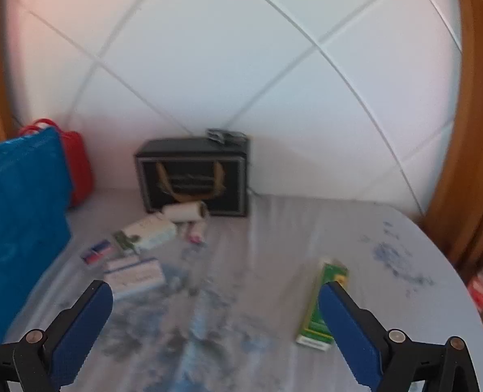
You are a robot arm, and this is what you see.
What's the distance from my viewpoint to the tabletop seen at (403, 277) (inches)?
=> 17.0in, roughly.
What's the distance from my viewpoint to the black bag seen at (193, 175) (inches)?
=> 21.8in, roughly.
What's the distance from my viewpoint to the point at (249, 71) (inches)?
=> 21.3in, roughly.
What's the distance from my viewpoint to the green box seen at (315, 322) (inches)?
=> 12.5in, roughly.
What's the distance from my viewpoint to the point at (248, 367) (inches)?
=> 11.8in, roughly.
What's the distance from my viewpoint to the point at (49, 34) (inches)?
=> 18.3in, roughly.
